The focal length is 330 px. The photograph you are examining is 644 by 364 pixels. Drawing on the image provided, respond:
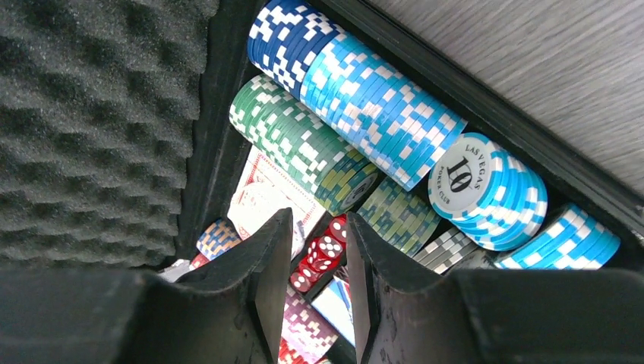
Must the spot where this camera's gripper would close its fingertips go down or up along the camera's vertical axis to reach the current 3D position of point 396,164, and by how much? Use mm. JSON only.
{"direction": "up", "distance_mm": 24}

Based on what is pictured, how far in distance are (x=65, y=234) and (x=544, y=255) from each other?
274mm

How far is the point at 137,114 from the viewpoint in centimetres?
18.3

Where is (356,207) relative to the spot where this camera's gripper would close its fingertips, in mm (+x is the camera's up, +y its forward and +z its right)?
(4, 22, 20)

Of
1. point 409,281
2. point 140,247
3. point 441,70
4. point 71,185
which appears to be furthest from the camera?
point 140,247

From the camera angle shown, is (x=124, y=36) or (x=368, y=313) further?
(x=124, y=36)

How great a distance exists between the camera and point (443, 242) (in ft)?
0.503

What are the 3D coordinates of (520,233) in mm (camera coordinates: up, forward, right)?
(-20, 129, 78)

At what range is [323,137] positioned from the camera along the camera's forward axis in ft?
0.550

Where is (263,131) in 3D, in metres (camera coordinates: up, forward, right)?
(0.027, 0.174, -0.032)

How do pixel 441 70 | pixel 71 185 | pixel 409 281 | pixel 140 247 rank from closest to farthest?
pixel 409 281 < pixel 441 70 < pixel 71 185 < pixel 140 247

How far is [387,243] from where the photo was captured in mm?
104

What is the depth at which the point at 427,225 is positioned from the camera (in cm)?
15.1

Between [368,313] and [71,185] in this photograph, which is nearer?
[368,313]

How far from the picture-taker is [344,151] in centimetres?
16.6

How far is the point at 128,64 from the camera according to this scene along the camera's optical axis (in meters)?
0.158

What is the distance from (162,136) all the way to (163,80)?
0.139 feet

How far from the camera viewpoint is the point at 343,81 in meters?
0.138

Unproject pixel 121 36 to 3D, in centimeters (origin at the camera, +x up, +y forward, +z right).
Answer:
(6.7, 14.7, -9.2)

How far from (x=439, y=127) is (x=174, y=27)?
13.2 cm

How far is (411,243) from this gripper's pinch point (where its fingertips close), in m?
0.046

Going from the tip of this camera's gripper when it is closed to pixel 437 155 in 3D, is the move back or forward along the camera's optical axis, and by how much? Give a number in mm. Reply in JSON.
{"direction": "back", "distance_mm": 21}

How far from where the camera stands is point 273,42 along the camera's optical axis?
147mm

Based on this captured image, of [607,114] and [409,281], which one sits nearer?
[409,281]

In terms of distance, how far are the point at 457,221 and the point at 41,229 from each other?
0.241 m

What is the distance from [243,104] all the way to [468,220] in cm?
12.5

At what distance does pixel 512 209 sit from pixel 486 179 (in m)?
0.015
